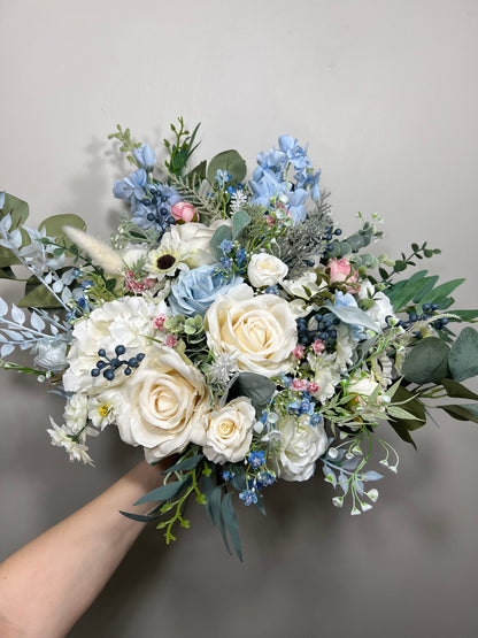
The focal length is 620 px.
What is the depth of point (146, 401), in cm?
54.6
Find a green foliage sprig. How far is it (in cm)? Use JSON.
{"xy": [180, 147], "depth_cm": 69.9}
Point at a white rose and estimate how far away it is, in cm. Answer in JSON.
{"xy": [162, 405], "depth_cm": 54.8}
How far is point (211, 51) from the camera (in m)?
0.763
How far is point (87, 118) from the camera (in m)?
0.760
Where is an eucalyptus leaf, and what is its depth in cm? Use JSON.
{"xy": [231, 523], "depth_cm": 54.6}
